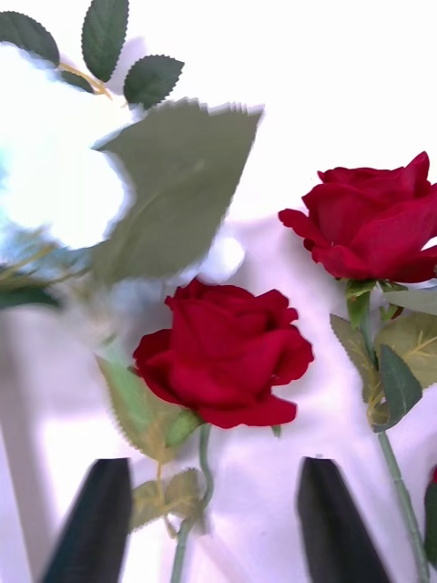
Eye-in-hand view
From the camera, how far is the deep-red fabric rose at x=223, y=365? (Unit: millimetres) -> around 172 mm
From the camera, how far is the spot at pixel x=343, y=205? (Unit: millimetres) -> around 173 mm
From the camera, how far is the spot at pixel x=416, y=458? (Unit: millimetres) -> around 226 mm
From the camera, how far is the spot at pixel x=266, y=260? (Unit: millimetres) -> around 233 mm
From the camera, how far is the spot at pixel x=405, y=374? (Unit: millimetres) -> around 162 mm
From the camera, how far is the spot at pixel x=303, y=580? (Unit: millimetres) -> around 218 mm
